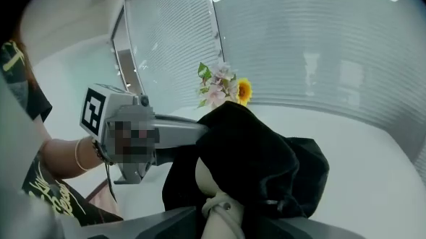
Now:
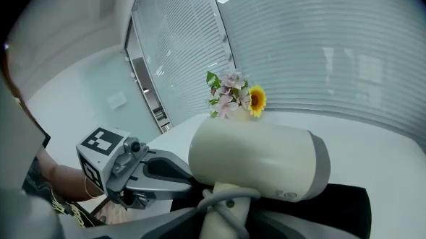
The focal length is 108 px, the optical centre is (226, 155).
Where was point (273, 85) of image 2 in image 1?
[258, 81]
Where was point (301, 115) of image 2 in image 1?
[283, 109]
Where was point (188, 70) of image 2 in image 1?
[176, 63]
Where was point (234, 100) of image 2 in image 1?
[223, 90]
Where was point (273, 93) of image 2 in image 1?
[258, 88]
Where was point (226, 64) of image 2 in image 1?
[215, 59]
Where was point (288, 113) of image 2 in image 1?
[271, 106]
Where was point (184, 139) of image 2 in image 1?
hidden
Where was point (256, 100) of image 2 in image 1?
[243, 91]
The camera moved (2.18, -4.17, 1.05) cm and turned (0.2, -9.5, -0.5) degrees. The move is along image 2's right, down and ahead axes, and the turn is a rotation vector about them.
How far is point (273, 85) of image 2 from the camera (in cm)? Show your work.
In image 1: (258, 81)
Lens distortion: too large to triangulate
Estimated depth: about 39.6 cm
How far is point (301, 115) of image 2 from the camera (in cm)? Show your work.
In image 1: (283, 109)
Lens distortion: too large to triangulate
Estimated depth: about 35.2 cm
